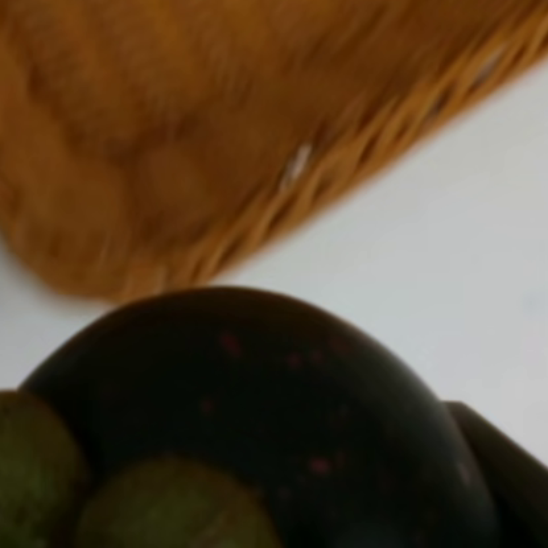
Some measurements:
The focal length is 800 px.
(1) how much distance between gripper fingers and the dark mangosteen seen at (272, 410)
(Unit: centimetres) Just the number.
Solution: 4.4
